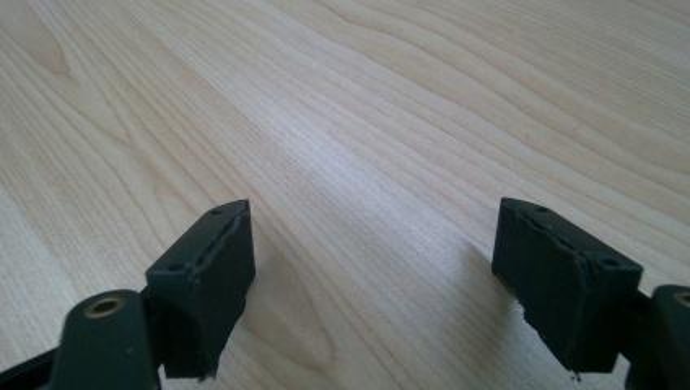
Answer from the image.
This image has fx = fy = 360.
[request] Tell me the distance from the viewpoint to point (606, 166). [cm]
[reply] Depth: 12.4 cm.
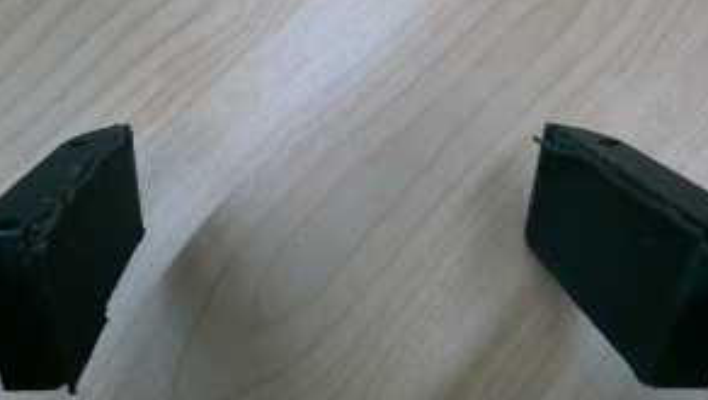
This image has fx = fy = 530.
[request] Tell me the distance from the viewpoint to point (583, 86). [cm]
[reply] Depth: 11.7 cm.
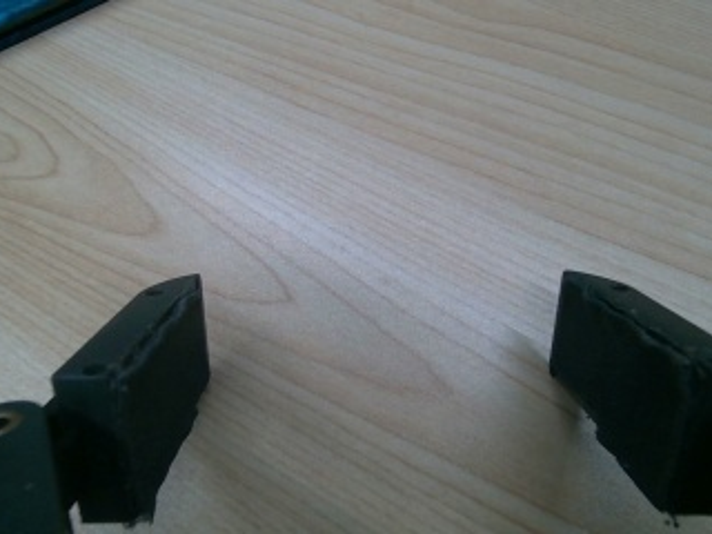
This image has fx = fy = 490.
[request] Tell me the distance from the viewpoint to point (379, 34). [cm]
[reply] Depth: 16.2 cm.
